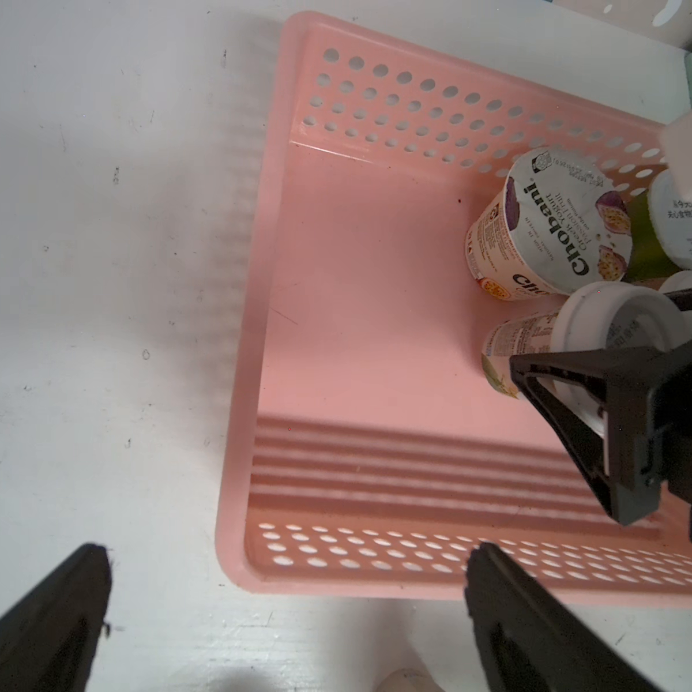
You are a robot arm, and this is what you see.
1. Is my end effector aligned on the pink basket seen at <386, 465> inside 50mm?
Nope.
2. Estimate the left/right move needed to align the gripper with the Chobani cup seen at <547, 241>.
Close to 155mm to the right.
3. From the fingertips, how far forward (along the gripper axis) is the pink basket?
124mm along the approach axis.
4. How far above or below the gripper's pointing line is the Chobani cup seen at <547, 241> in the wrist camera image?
You need 31mm up.
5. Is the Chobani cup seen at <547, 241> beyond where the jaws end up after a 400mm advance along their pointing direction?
Nope.
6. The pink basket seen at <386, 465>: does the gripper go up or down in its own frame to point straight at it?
You'd move down.
